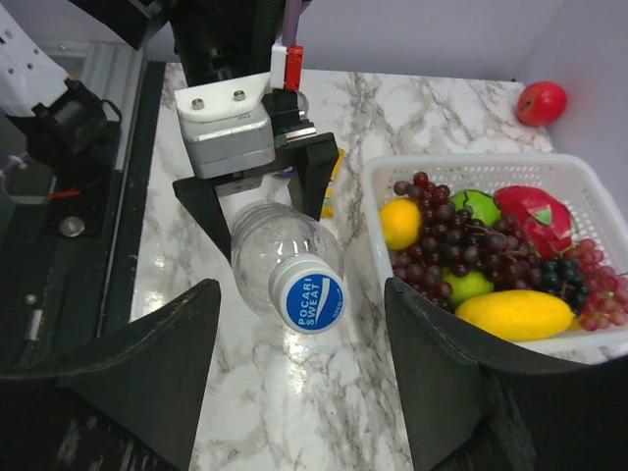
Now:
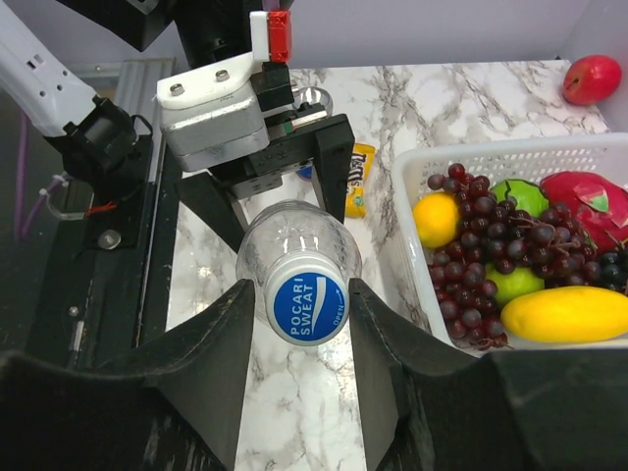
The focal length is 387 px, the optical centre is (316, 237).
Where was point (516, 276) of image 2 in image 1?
[470, 279]
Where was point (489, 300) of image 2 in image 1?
[445, 300]
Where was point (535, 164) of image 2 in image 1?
[490, 177]
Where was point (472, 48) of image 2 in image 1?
[438, 63]
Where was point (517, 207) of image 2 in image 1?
[473, 216]
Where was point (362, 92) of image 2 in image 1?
[334, 96]
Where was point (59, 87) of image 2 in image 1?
[29, 66]
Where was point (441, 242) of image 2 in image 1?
[403, 245]
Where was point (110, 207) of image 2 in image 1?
[73, 193]
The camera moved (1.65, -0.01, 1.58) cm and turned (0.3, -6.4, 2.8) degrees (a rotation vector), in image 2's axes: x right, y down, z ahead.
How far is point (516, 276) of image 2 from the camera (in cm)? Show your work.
Same point in image 1: (470, 279)
Lens distortion: small
With the camera's turn undone = (470, 279) rotated by (-0.3, 6.4, -2.8) degrees = (525, 274)
Shift in x = 525 - 516 = 9 px, too small to triangulate
Depth ≈ 42.1 cm
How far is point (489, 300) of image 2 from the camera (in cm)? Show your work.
Same point in image 1: (445, 300)
Lens distortion: small
With the camera's turn undone = (445, 300) rotated by (-0.3, 6.4, -2.8) degrees = (498, 297)
Shift in x = 498 - 489 = 9 px, too small to triangulate
Depth ≈ 42.7 cm
